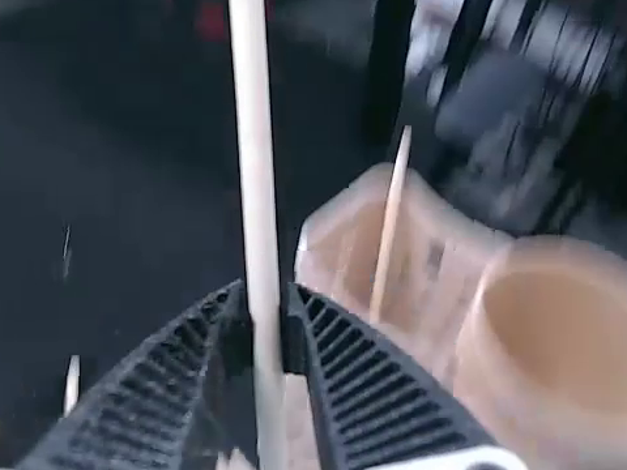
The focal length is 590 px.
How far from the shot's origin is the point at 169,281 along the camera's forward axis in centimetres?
41.7

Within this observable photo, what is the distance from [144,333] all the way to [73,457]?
316 millimetres

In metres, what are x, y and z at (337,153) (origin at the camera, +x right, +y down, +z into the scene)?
(0.022, -0.074, 0.534)

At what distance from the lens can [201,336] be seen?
4.36 inches

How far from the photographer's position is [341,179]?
1.681 feet

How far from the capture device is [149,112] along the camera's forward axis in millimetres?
540

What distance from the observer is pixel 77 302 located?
39.4cm

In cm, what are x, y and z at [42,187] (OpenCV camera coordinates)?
(-21.0, -3.7, 45.5)

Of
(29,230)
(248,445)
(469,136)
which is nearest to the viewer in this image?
(248,445)

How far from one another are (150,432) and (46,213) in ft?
1.292

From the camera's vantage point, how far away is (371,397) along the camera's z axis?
0.311 ft

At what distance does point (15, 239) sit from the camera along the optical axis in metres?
0.418

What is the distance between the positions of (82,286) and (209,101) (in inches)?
9.37

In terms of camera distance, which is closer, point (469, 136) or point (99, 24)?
point (99, 24)

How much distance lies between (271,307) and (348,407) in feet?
0.122

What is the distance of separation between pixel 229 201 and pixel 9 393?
208 millimetres

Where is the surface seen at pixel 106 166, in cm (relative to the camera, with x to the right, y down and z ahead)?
(-17.1, -5.7, 48.3)

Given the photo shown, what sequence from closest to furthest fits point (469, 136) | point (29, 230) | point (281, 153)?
point (29, 230), point (281, 153), point (469, 136)

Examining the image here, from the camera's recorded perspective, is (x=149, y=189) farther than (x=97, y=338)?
Yes

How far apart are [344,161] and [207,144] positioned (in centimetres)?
12.4

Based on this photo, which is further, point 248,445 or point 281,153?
point 281,153

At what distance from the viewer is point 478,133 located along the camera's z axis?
798 millimetres

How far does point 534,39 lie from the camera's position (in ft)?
3.930
